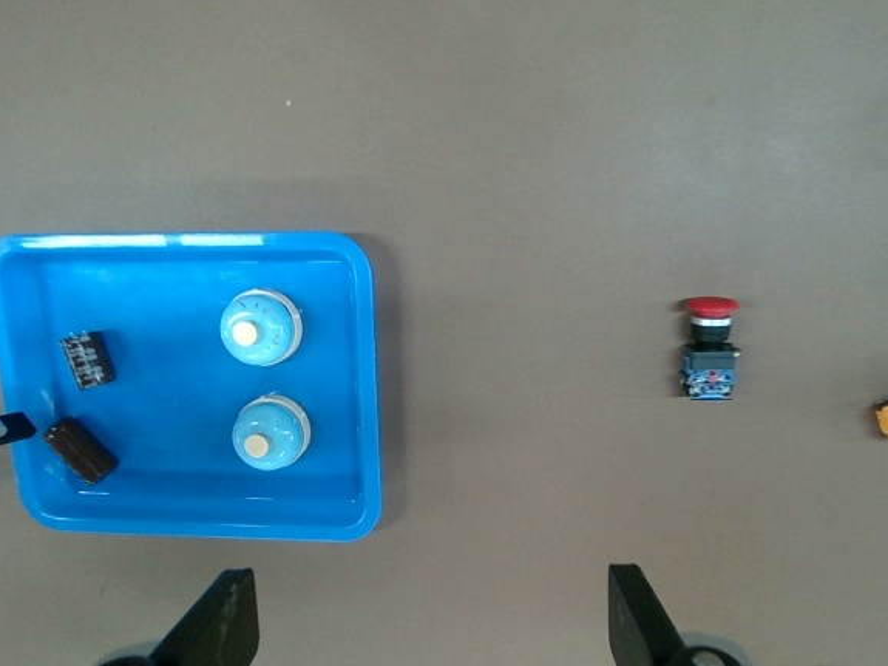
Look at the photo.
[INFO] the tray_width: 325 millimetres
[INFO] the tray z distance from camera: 512 millimetres
